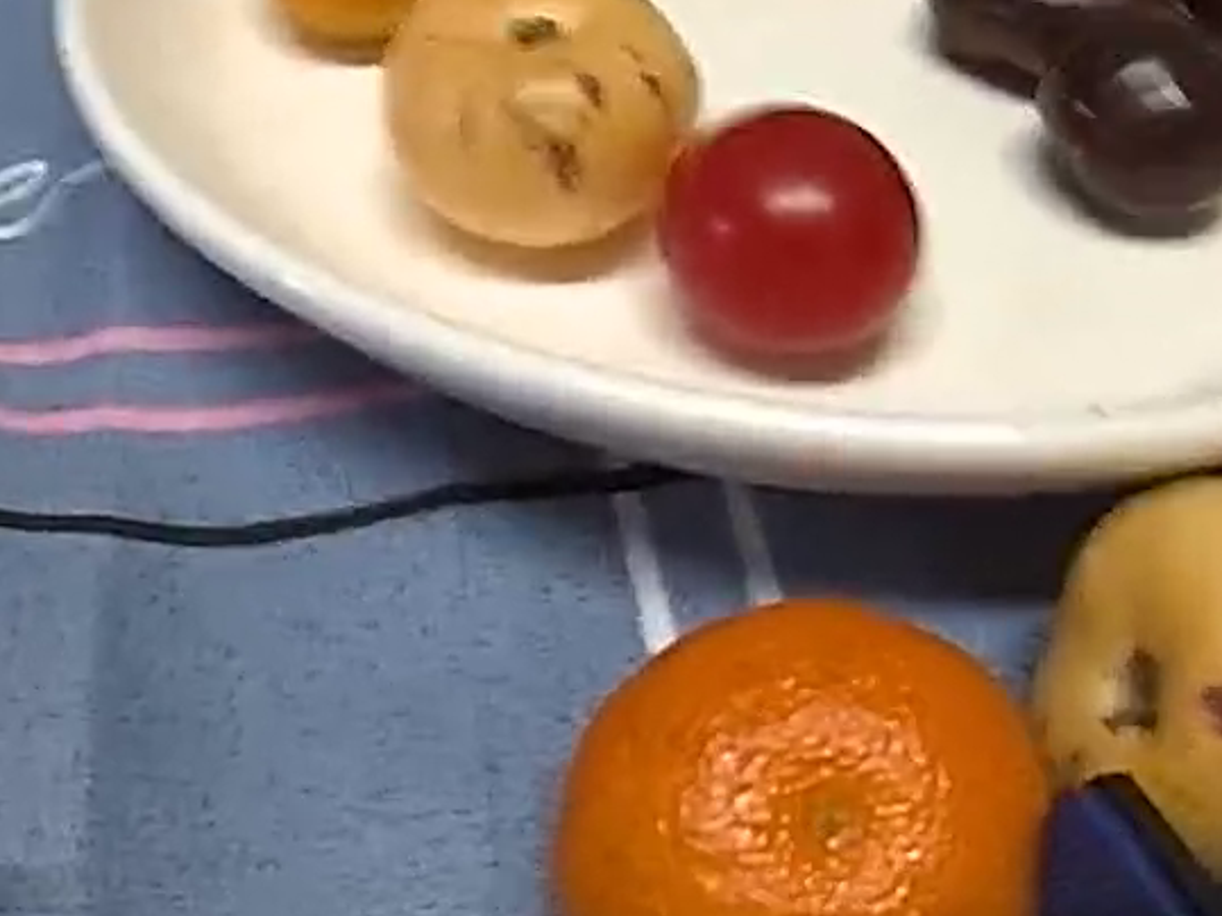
<question>The red tomato near <783, 211> width?
[A] 3.1cm
[B] 5.1cm
[C] 8.2cm</question>
<answer>[A] 3.1cm</answer>
<question>Depth reading at the red tomato near <783, 211>?
[A] 16.0cm
[B] 10.4cm</question>
<answer>[A] 16.0cm</answer>
<question>Give me the range from the camera to the orange near <796, 846>.
[A] 10.5cm
[B] 20.5cm
[C] 5.4cm
[D] 2.8cm</question>
<answer>[A] 10.5cm</answer>
